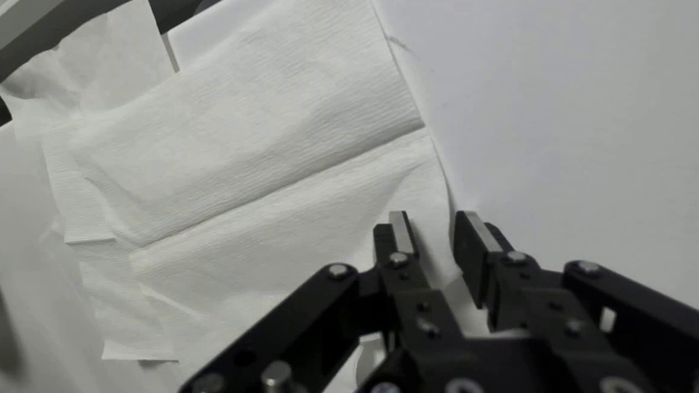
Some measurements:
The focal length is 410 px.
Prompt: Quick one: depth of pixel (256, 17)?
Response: 17.6 cm

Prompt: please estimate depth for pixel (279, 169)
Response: 19.6 cm

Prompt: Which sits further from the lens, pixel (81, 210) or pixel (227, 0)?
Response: pixel (81, 210)

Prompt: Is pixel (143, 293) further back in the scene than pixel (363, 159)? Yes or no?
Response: yes

